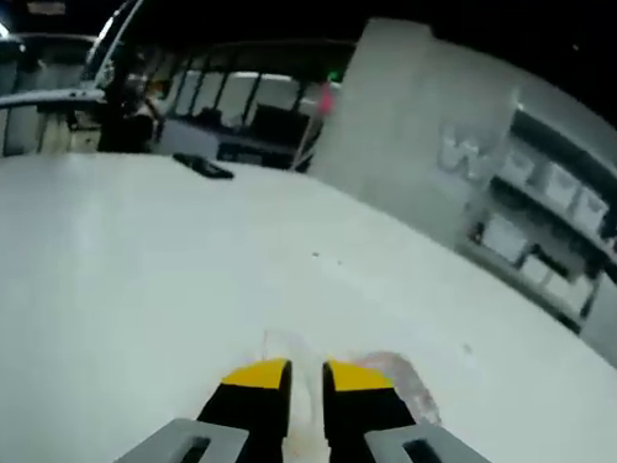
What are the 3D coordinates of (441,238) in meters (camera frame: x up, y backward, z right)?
(-0.063, -2.268, 1.266)

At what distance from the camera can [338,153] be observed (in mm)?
2875

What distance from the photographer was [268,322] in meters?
0.202

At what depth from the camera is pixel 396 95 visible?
239.0 cm

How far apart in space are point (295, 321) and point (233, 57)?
5076 millimetres

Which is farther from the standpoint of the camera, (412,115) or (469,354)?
(412,115)

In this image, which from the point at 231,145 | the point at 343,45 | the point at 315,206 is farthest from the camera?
the point at 343,45

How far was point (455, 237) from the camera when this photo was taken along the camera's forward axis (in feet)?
7.126

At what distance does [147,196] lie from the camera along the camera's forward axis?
1.079 feet

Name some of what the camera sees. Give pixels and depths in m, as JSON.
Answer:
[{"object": "resealable bag", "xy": [406, 380], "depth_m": 0.172}, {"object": "white table", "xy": [111, 291], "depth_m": 0.155}]

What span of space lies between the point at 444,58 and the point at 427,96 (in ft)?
1.754

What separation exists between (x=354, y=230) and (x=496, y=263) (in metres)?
2.012

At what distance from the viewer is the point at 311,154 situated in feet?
10.114

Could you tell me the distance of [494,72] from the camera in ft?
5.732

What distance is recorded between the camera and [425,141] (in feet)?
7.498

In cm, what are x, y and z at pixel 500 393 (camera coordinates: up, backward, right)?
(-17.7, -18.8, 21.6)

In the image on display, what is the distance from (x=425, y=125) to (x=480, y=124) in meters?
0.580

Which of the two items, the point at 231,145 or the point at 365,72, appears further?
the point at 365,72
